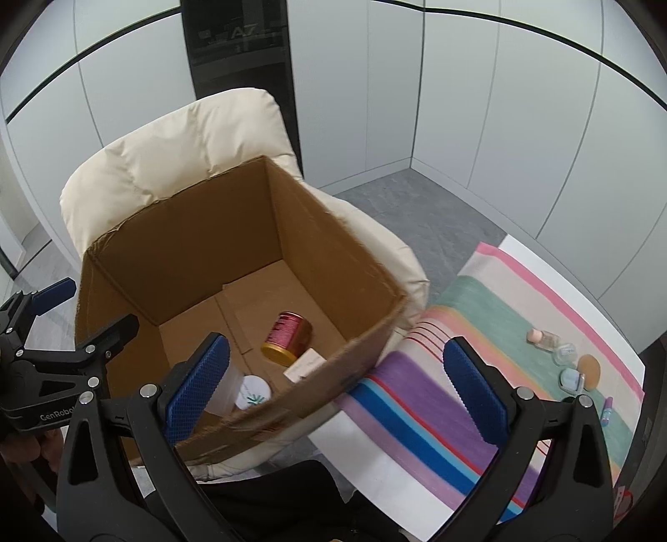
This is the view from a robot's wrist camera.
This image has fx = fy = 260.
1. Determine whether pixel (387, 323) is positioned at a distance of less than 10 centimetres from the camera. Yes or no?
No
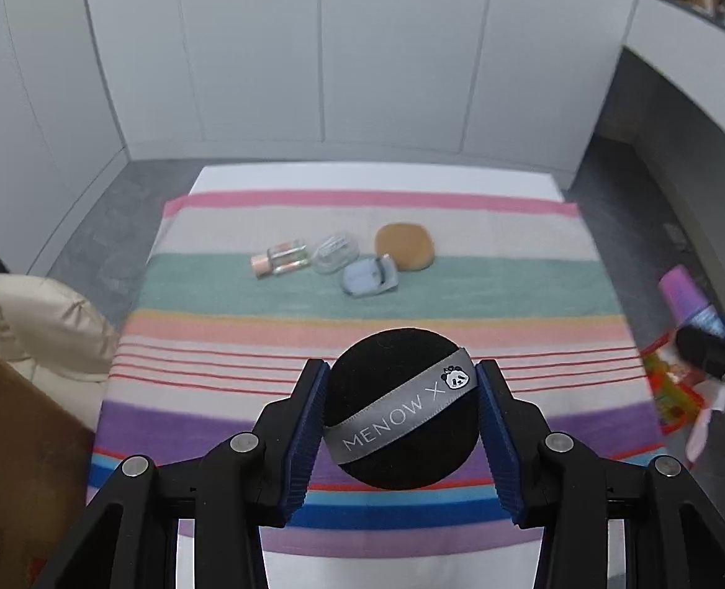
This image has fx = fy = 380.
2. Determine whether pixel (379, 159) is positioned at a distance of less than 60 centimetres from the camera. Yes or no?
No
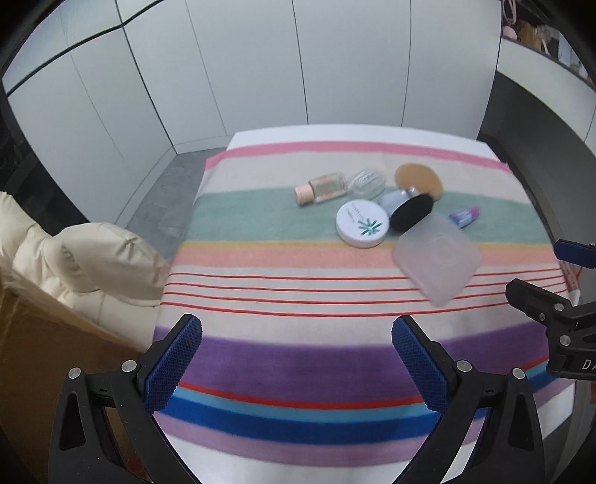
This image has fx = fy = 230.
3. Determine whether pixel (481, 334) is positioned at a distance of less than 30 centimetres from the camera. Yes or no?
Yes
